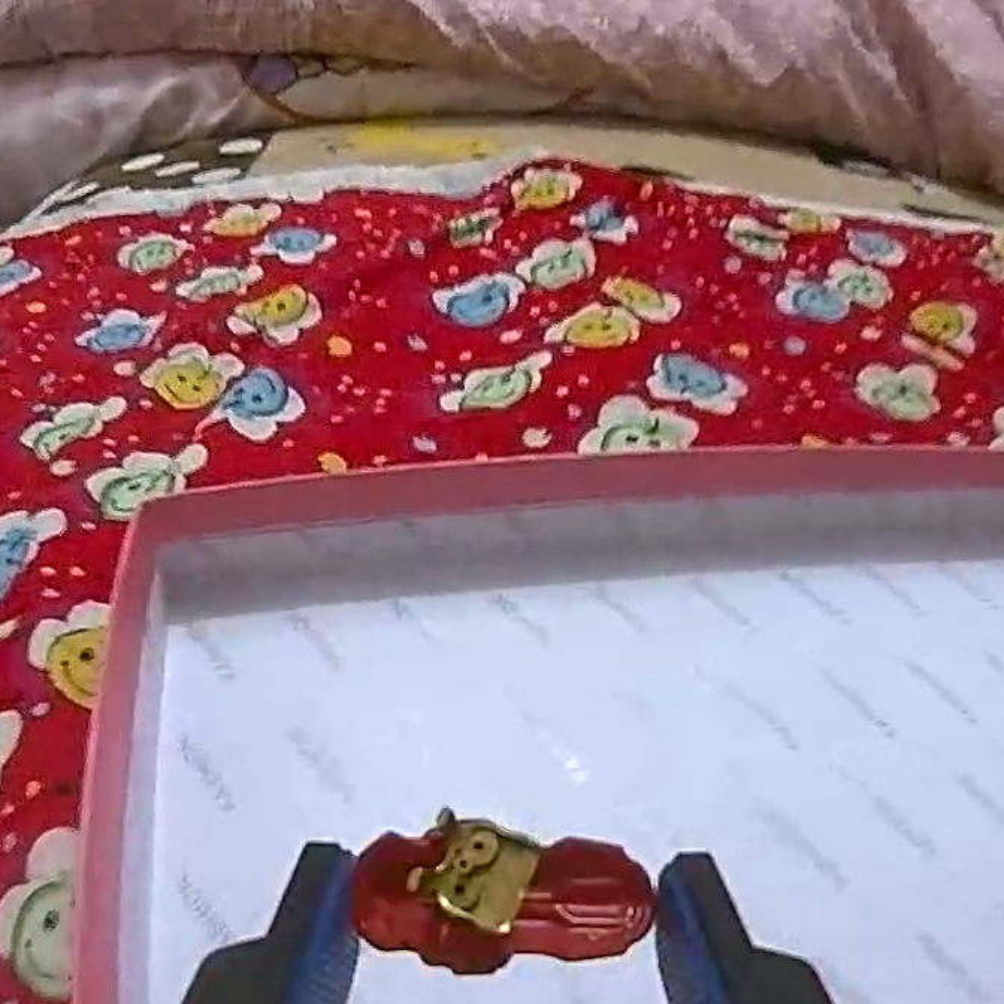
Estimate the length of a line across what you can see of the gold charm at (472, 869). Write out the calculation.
True size: about 1.3 cm
Endpoints: (452, 917), (493, 822)
Size in pixels = sqrt((493 - 452)^2 + (917 - 822)^2) = 103 px
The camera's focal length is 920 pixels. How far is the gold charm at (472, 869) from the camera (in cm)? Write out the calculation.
Distance from the camera = focal length * true size / size in pixels = 920 * 1.3 / 103 = 11.6 cm
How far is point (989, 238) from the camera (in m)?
0.47
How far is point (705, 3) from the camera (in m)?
0.54
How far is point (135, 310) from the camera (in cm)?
36.1
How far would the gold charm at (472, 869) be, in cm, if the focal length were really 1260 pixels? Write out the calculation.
Distance from the camera = focal length * true size / size in pixels = 1260 * 1.3 / 103 = 15.9 cm
